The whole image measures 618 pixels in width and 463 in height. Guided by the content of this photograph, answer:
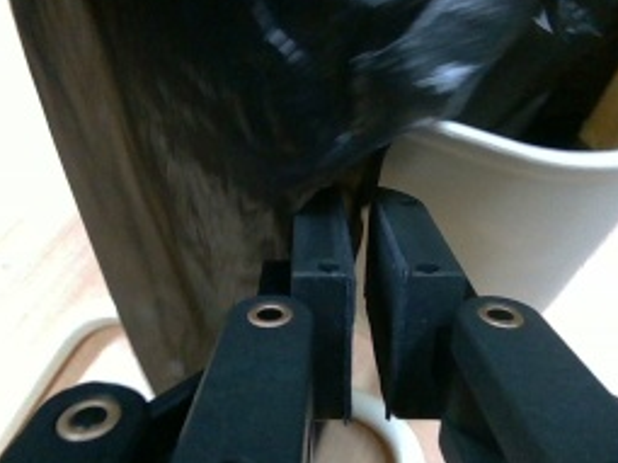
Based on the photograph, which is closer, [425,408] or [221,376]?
[221,376]

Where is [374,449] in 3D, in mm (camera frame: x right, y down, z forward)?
(24, 79, 194)

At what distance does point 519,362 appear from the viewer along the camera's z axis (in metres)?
0.063

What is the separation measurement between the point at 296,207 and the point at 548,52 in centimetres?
13.4

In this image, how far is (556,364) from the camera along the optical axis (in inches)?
2.48

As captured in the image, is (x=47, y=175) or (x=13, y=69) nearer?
(x=47, y=175)

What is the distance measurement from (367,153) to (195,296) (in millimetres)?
66

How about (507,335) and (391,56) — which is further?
(391,56)

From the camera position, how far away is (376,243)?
0.317 ft

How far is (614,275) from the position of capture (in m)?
0.215

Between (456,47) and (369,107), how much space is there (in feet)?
0.061

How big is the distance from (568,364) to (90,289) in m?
0.223

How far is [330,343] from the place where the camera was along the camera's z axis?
8.1 centimetres

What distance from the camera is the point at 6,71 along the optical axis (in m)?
0.331

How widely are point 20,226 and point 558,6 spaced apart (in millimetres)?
261

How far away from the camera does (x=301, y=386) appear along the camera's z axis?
60 millimetres

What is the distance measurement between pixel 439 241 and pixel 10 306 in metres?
0.227

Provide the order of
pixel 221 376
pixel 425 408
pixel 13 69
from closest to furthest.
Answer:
1. pixel 221 376
2. pixel 425 408
3. pixel 13 69

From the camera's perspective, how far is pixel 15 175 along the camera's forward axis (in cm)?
28.4

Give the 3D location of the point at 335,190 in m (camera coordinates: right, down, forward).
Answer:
(0.005, -0.009, 0.109)

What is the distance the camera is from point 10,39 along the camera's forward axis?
1.137ft

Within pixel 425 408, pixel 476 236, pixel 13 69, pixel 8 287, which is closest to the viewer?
pixel 425 408

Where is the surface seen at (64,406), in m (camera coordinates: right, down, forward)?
(-0.028, 0.020, 0.060)
